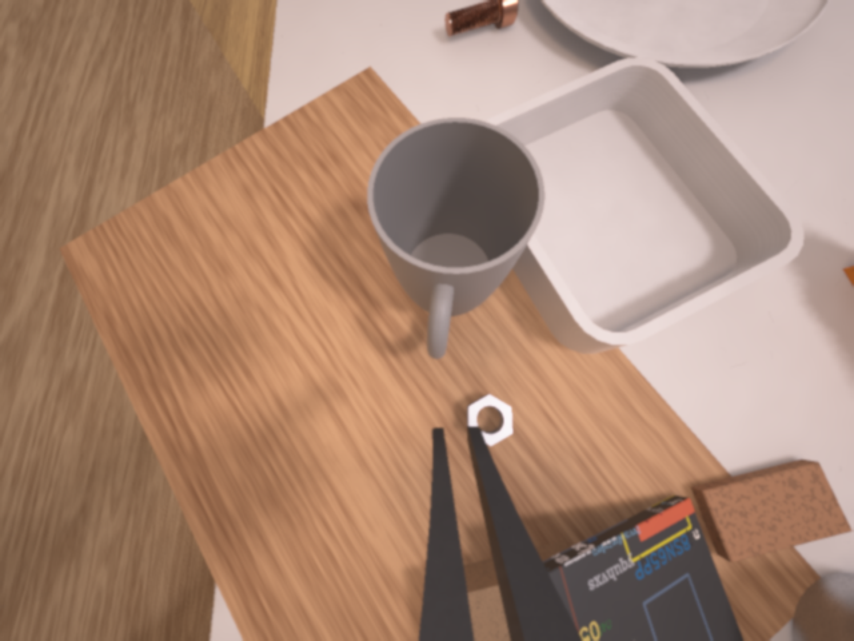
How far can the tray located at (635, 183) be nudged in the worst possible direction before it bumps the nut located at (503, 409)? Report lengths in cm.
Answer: 5.7 centimetres
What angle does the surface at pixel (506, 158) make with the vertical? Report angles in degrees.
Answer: 0°
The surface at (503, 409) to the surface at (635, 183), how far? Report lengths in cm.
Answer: 19.6 centimetres
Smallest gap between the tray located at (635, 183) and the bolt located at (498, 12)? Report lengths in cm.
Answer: 10.3 centimetres
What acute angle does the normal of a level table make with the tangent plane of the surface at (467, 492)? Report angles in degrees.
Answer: 90°
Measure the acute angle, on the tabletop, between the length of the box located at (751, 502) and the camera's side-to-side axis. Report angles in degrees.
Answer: 13°
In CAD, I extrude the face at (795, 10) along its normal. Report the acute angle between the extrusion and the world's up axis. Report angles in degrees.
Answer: 23°
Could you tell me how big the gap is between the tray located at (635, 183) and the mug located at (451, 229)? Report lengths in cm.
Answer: 0.6 centimetres
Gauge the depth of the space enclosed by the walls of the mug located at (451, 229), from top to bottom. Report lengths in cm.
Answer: 9.3 centimetres
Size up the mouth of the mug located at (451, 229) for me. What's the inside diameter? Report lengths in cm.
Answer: 7.1 centimetres
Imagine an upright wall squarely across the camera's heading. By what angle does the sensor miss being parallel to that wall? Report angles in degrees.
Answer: 77°
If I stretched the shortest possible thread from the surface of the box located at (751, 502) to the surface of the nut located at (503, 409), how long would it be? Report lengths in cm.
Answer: 11.2 centimetres
